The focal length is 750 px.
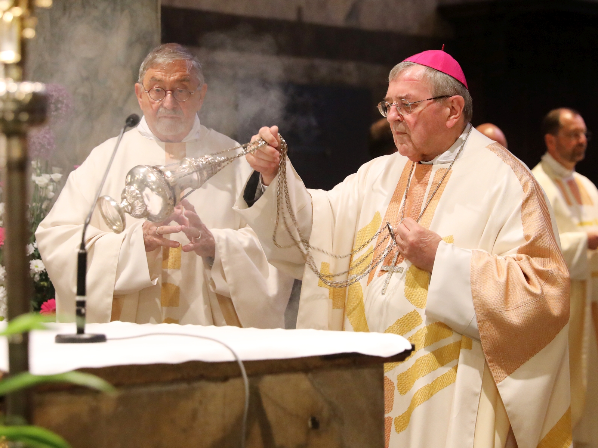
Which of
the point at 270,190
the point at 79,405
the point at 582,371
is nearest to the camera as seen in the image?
the point at 79,405

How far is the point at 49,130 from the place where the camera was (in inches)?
167

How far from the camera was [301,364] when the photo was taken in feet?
6.23

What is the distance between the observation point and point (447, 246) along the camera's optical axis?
2974 mm

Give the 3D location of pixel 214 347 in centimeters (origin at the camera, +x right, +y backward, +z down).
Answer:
(-20, -178, 29)

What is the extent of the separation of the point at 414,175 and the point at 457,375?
3.27 feet

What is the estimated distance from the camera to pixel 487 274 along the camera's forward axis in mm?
2921

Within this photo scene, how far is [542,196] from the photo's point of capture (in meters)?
3.16

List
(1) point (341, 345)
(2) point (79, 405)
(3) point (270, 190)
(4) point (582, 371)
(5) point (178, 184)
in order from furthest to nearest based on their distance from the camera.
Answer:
(4) point (582, 371) > (3) point (270, 190) > (5) point (178, 184) > (1) point (341, 345) > (2) point (79, 405)

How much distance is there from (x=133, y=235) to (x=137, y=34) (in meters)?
1.80

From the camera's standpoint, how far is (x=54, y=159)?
4.59 m

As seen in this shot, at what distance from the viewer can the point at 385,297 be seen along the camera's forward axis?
3.18m

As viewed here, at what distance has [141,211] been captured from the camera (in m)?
2.74

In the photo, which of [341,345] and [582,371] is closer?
[341,345]

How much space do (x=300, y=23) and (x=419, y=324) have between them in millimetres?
2820

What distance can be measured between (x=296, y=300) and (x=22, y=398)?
11.6ft

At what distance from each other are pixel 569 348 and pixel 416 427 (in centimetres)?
268

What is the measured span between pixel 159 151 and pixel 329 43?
1957 millimetres

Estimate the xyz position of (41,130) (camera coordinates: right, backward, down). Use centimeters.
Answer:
(-143, -415, -52)

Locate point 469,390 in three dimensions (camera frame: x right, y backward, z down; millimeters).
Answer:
(661, -2932, 646)

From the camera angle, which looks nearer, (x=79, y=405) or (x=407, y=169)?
(x=79, y=405)

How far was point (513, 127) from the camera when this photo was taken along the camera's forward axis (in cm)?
642
